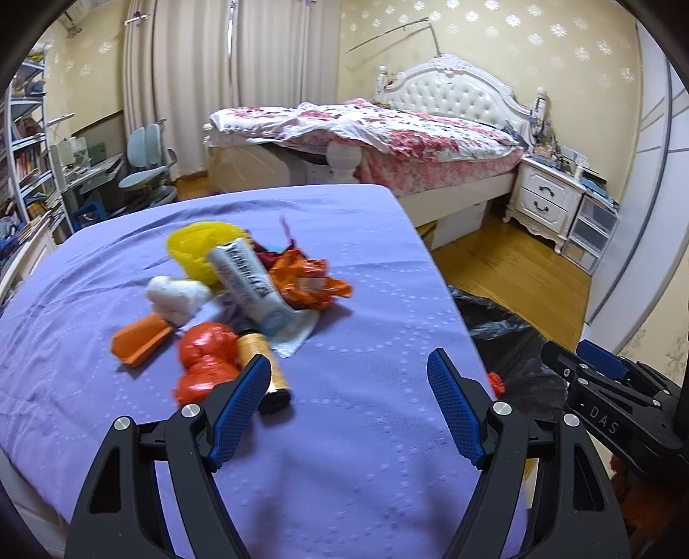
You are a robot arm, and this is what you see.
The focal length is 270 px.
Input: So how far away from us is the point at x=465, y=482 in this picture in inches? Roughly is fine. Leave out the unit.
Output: 4
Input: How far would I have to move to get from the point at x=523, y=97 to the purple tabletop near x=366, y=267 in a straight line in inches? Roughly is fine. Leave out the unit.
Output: 96
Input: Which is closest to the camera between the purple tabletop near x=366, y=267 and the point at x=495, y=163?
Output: purple tabletop near x=366, y=267
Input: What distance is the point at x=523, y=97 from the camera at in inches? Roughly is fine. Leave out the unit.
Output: 55
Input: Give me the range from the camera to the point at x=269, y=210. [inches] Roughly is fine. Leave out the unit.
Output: 14
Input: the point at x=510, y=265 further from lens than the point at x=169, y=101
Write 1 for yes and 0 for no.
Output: 0
